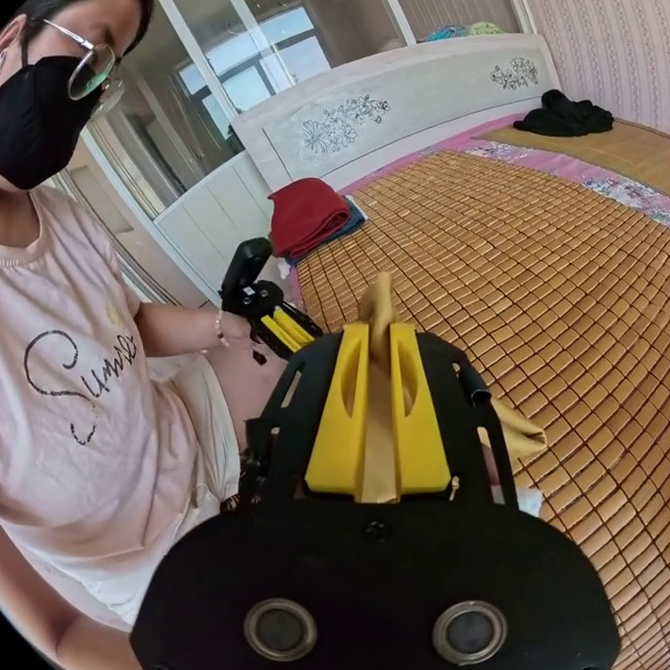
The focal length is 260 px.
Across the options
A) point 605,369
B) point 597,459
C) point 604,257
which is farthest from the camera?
point 604,257

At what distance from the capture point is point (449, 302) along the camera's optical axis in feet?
1.338

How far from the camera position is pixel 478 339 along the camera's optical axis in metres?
0.343

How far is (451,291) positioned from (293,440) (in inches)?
16.60

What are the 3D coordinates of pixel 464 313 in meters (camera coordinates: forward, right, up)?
(0.381, 0.201, 0.033)

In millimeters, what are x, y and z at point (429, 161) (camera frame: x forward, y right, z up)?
(861, 350, 685)

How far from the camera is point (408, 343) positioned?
0.326 feet

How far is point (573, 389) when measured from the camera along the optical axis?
233mm

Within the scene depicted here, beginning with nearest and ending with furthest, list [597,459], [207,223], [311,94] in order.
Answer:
1. [597,459]
2. [311,94]
3. [207,223]

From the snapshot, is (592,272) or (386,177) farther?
(386,177)

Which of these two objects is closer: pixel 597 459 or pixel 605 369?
pixel 597 459

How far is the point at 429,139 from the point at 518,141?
393 mm

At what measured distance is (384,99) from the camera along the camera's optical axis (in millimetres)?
818

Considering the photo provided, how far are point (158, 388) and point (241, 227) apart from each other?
3.462 feet

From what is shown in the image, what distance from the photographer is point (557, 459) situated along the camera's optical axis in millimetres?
202

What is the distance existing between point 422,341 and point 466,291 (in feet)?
1.203

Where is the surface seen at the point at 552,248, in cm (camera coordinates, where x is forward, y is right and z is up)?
(36.0, 39.3, 15.9)

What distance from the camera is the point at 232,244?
1.255 metres

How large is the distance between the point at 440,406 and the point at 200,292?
1.670 metres

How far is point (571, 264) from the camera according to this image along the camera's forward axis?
0.323m

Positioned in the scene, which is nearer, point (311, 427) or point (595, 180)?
point (311, 427)

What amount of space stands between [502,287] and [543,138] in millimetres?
917

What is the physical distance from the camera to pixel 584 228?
1.128ft
